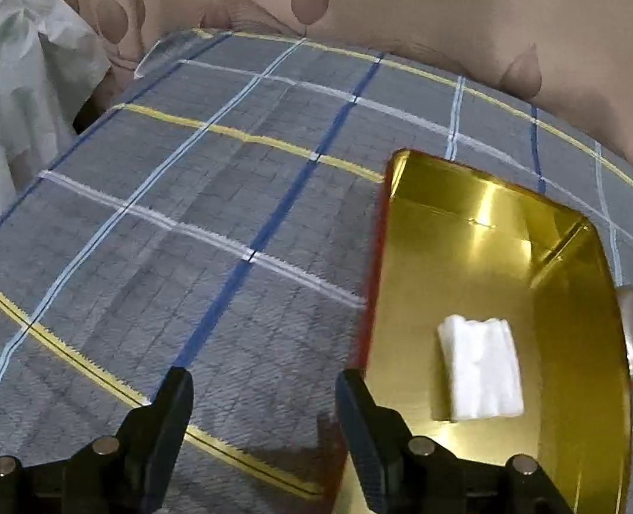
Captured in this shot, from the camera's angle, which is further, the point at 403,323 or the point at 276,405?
the point at 403,323

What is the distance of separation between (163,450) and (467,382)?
0.154 m

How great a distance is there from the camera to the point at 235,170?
26.7cm

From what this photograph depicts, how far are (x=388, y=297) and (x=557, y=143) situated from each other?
0.341 metres

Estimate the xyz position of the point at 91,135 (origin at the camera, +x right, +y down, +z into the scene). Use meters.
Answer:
(-0.208, -0.121, 0.281)

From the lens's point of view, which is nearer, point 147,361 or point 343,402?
point 343,402

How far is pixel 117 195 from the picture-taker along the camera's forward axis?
0.241 meters

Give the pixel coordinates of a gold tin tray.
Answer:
(582, 467)

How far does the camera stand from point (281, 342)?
19.3cm

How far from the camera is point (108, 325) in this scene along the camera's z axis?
18.3cm

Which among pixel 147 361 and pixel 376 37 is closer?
pixel 147 361

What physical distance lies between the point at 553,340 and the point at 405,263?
127 mm

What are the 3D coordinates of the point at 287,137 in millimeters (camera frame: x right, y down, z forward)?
(-23, -102, 297)

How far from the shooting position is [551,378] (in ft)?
0.653

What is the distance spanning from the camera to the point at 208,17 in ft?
1.450

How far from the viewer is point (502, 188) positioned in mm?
233

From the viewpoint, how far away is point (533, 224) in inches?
9.76

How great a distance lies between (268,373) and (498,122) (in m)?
0.370
